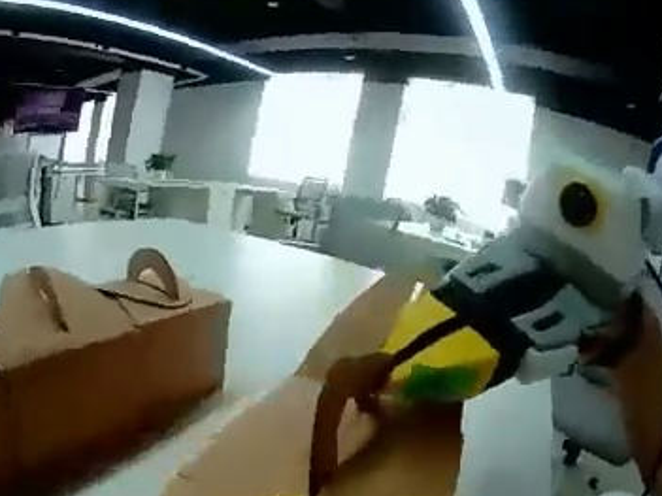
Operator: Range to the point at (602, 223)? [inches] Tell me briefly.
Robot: From the viewpoint of this photo, the point at (602, 223) is 6.5 inches away.
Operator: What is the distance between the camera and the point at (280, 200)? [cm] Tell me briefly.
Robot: In this image, the depth of the point at (280, 200) is roughly 508.3 centimeters.
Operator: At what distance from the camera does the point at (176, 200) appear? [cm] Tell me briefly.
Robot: The range from the camera to the point at (176, 200) is 393.0 centimeters.
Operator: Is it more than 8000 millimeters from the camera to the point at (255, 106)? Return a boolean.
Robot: false
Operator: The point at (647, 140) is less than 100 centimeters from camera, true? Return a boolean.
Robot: false
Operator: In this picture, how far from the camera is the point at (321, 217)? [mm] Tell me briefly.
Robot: The z-distance from the camera to the point at (321, 217) is 4888 millimeters.
